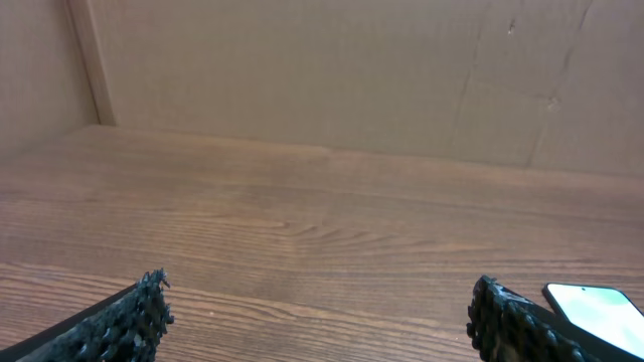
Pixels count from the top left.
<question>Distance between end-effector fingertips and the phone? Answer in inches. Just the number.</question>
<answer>13.4</answer>
